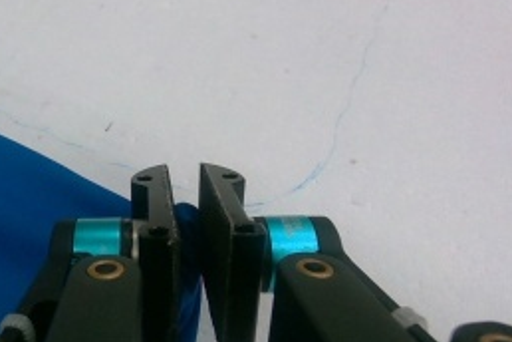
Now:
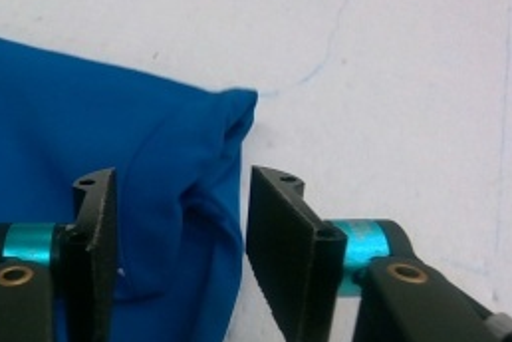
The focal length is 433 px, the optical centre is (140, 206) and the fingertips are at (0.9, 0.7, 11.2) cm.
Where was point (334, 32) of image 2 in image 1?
[343, 114]
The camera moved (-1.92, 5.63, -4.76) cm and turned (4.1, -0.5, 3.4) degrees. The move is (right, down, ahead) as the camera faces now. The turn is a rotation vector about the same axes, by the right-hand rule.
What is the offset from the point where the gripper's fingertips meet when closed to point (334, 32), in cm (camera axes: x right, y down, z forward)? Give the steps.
Same point in image 1: (343, 114)
Lens distortion: small
With the camera's turn undone = (343, 114) rotated by (-4.1, 0.5, -3.4) degrees = (340, 134)
Parallax in y = 134 - 32 = 102 px
Pixels from centre = 134 - 206 = -72 px
Depth = (focal length · move down - pixels from centre · move ahead) / parallax = (433 · 5.63 - (-72) · (-4.76)) / 102 = (2437.79 - 342.72) / 102 = 2095.07 / 102 = 20.5 cm
Right of the camera = (x - centre x) · depth / focal length = (334 - 140) · 20.5 / 433 = 9.2 cm
Down from the camera = (y - centre y) · depth / focal length = (32 - 206) · 20.5 / 433 = -8.2 cm
Offset = (right, down, depth) - fingertips = (9.2, -8.2, 20.5) - (0.9, 0.7, 11.2) = (8.3, -8.9, 9.3) cm
Would the fingertips close on that exact spot? no
